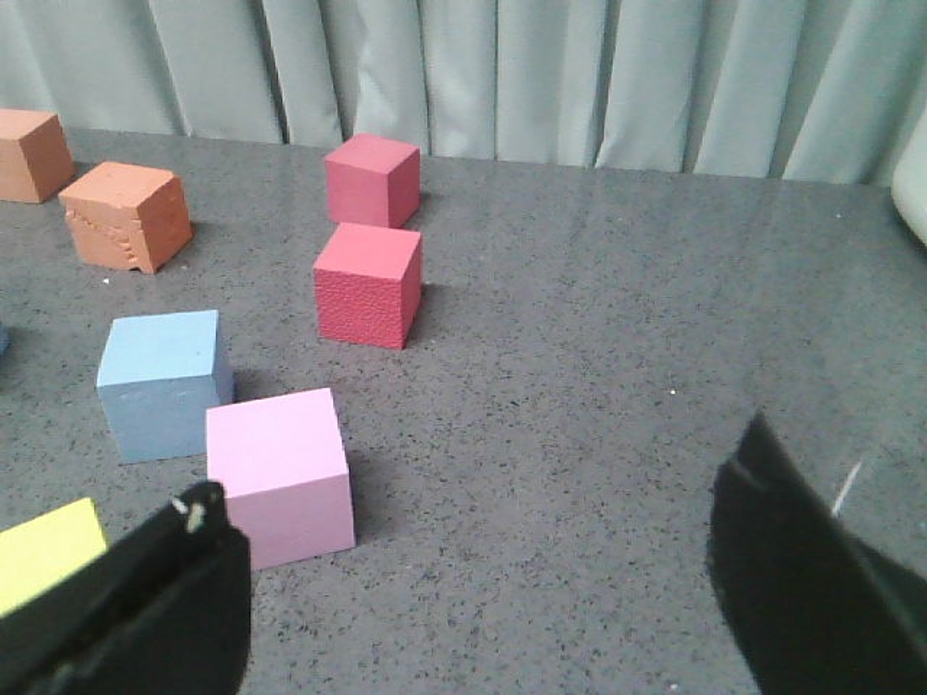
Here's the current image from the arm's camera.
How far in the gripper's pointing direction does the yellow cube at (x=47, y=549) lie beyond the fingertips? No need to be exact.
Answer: 6 in forward.
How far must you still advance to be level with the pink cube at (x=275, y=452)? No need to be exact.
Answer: Close to 8 in.
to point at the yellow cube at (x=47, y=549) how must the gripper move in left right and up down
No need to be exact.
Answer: 7 in left and 5 in down.
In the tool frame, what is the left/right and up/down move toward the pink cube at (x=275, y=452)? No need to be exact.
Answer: It's 4 in left and 4 in down in the gripper's frame.
